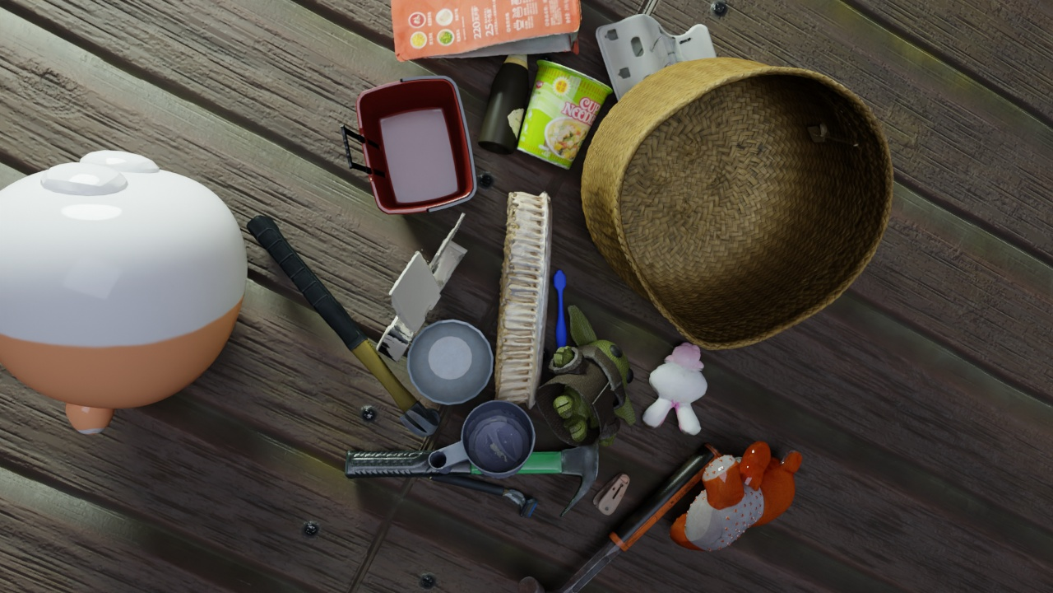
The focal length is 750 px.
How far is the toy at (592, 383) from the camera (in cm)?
92.1
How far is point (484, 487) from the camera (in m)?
0.97
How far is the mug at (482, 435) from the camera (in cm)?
89.6
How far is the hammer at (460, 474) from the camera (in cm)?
95.7
